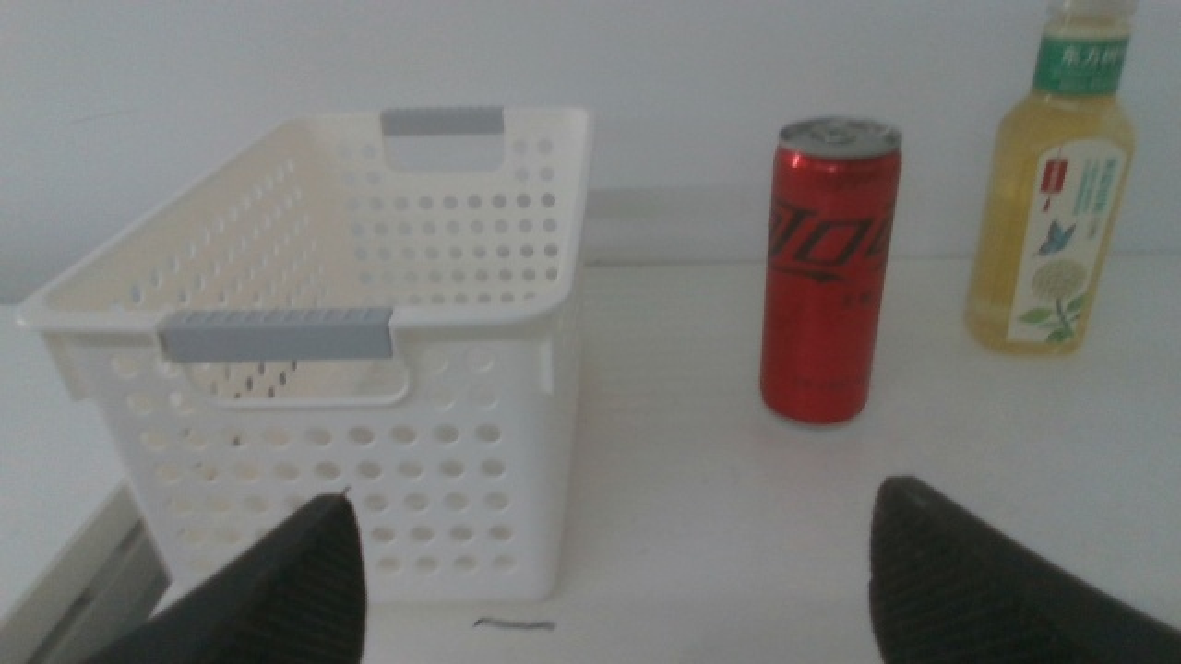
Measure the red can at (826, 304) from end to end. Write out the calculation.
Actual size ~ 15.1 cm
Edge pixels: (818, 423), (840, 118)
Apparent size = sqrt((840 - 818)**2 + (423 - 118)**2) = 306 px
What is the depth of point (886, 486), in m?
0.11
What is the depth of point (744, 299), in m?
0.58
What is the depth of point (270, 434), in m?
0.30
